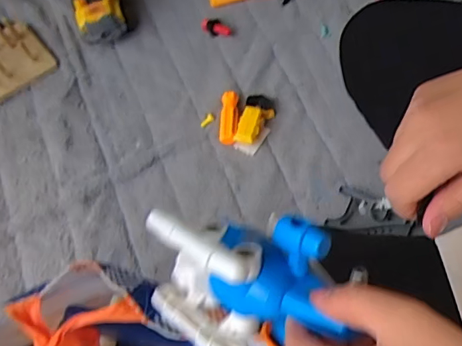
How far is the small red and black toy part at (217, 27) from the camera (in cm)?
75.0
